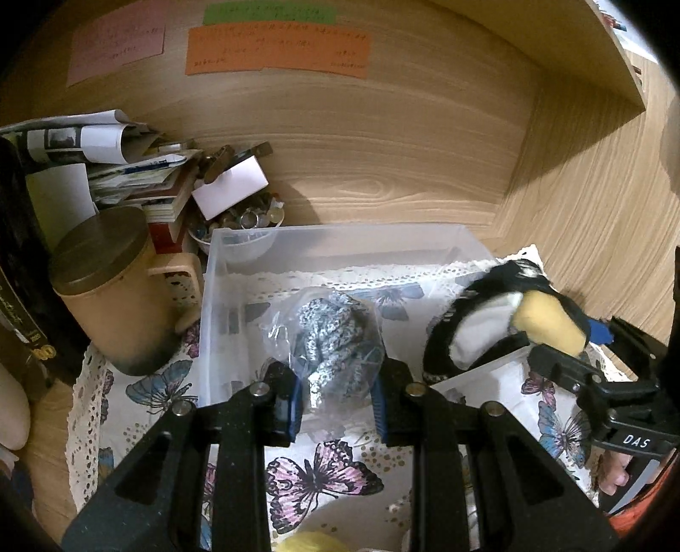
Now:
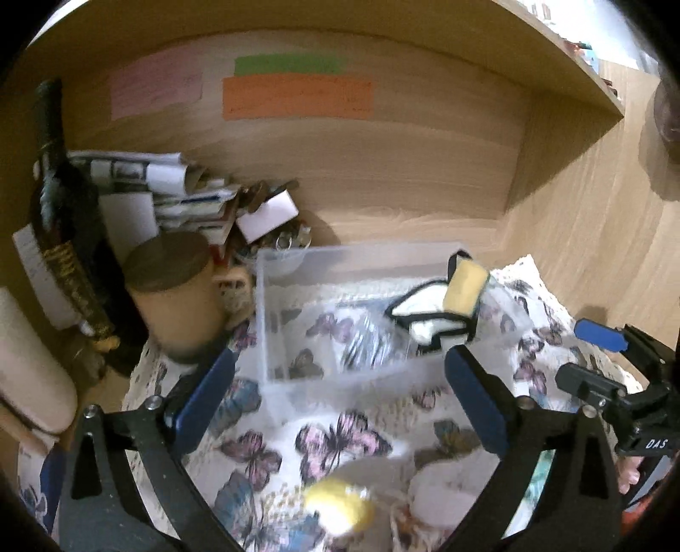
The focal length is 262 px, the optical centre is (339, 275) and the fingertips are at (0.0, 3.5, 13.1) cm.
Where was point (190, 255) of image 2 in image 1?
[121, 240]
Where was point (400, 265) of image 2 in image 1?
[390, 250]
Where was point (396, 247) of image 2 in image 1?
[386, 229]
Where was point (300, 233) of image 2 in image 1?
[271, 208]
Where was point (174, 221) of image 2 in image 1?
[115, 195]
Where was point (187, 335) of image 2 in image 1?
[125, 343]
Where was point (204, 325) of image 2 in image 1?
[144, 329]
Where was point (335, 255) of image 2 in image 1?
[312, 236]
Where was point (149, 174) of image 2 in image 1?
[83, 139]
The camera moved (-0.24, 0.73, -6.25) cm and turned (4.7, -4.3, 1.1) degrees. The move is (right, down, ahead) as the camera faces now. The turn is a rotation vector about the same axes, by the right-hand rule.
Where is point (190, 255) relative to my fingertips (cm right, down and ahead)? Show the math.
Match in image 1: (121, 240)
Lens distortion: too large to triangulate
Depth ≈ 19.7 cm
Right of the camera ≈ -12.7 cm
Down from the camera ≈ -1.7 cm
Offset = (right, down, depth) - fingertips = (-12.7, -1.7, 19.7) - (0.0, 3.5, 13.1) = (-12.7, -5.2, 6.6) cm
Is that point where the fingertips would close? no
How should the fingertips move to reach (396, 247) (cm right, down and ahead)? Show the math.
Match in image 1: (386, 229)
Lens distortion: small
Without the rotation = (386, 229) rotated by (-4.7, 4.3, -1.1) degrees = (405, 249)
Disparity in x = 405 - 396 = 9 px, too small to triangulate
Depth ≈ 30.5 cm
Right of the camera ≈ 6.8 cm
Down from the camera ≈ -3.3 cm
Offset = (right, down, depth) - fingertips = (6.8, -3.3, 30.5) - (0.0, 3.5, 13.1) = (6.8, -6.8, 17.4) cm
Is that point where the fingertips would close? no
